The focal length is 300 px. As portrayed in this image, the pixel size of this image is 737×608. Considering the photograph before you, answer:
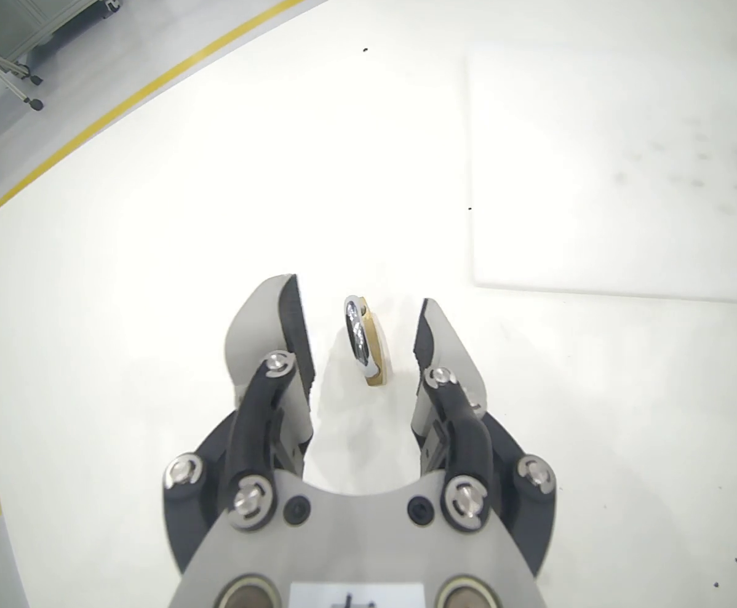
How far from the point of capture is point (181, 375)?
0.188 meters

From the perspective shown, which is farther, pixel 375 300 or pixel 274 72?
pixel 274 72

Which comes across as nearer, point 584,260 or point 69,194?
point 584,260

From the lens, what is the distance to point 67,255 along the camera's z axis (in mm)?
225

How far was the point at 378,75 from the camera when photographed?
0.230m

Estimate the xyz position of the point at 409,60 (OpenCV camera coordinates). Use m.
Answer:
(0.033, -0.195, 0.230)

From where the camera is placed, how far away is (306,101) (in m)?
0.232

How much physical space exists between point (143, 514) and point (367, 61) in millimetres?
365

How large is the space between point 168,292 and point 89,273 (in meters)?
0.079

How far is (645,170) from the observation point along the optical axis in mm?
181

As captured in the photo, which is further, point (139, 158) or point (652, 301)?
point (139, 158)

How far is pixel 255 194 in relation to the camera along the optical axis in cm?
21.5

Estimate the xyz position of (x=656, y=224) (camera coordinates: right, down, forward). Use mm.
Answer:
(177, -49, 172)

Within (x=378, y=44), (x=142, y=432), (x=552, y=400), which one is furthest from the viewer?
(x=378, y=44)

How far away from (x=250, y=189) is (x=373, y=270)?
0.376ft

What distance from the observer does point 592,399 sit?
15.5 centimetres

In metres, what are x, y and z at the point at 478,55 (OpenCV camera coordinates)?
(0.086, -0.194, 0.222)

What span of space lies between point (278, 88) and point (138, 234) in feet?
0.542

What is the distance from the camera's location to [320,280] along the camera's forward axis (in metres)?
0.191

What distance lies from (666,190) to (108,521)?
417mm

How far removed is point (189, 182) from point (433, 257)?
0.198 meters

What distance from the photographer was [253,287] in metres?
0.197

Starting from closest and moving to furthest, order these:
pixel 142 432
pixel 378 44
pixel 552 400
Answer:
pixel 552 400 < pixel 142 432 < pixel 378 44
